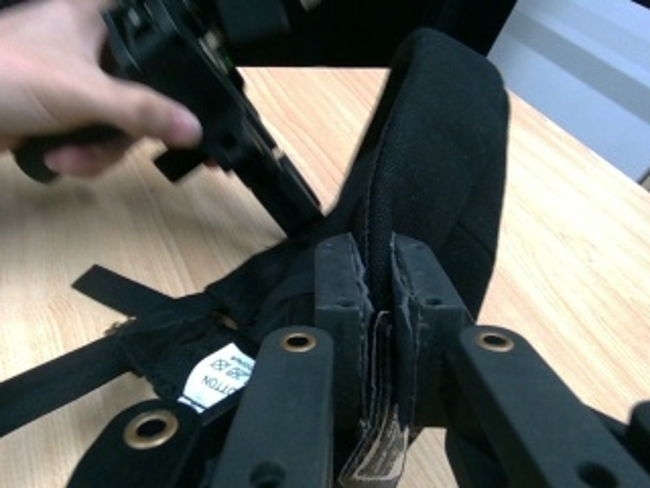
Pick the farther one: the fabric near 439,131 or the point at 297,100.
the point at 297,100
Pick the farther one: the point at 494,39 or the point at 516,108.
the point at 494,39
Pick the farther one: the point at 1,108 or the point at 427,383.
the point at 1,108
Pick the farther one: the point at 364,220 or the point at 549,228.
the point at 549,228
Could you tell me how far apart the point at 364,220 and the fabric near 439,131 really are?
about 1.9 inches
